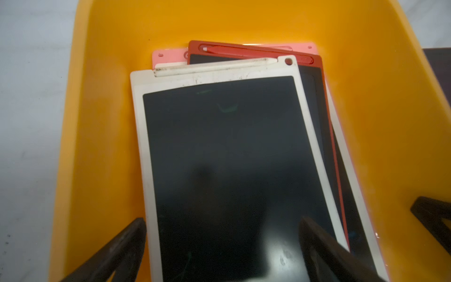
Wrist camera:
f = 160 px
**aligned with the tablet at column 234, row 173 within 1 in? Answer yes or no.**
Yes

